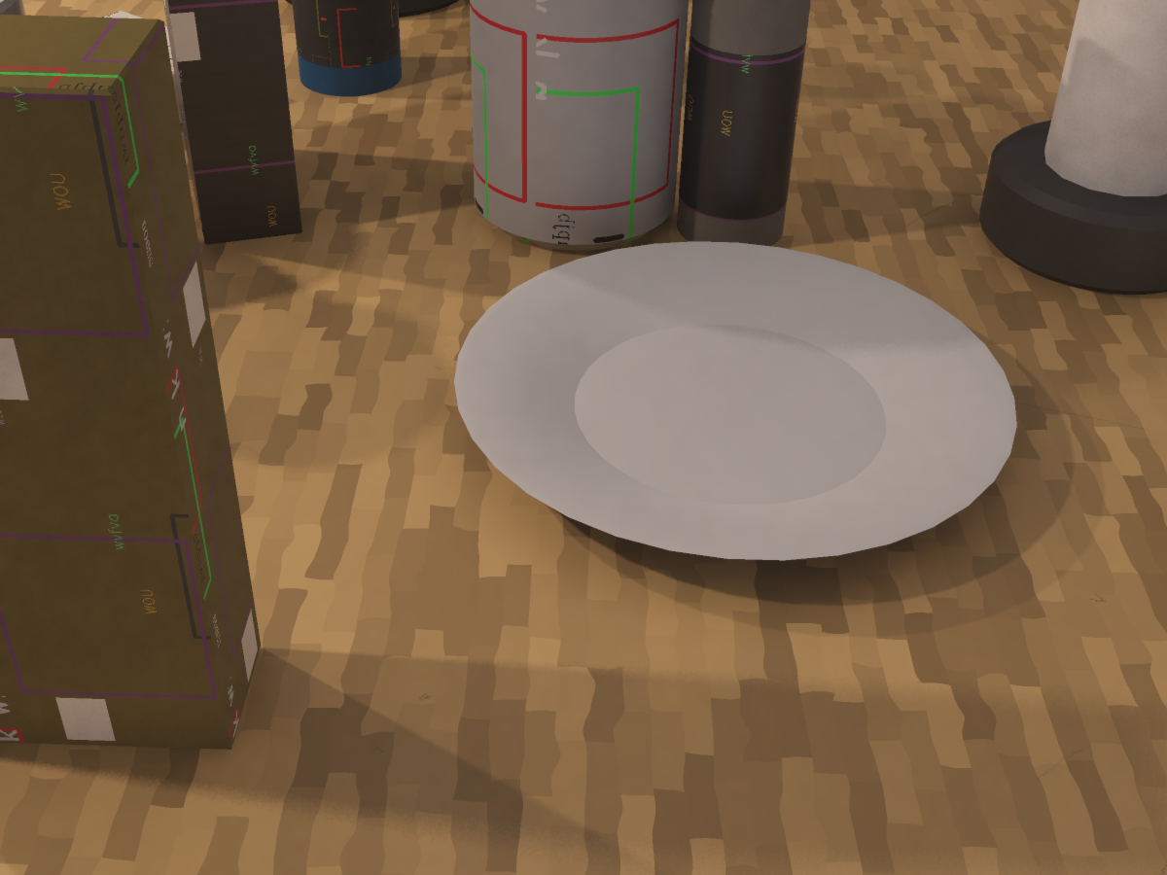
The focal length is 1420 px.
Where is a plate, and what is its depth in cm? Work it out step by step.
Position in the image: (735, 401)
Endpoints: (457, 360), (1012, 440)
Span in pixels = √((1012 − 457)² + (440 − 360)²) = 561 px
Real span ≈ 18.7 cm
Distance = focal length × real span / span in pixels = 1420 × 18.7 / 561 = 47.3 cm
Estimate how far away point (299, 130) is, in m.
0.68
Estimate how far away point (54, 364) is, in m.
0.30
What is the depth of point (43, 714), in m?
0.36
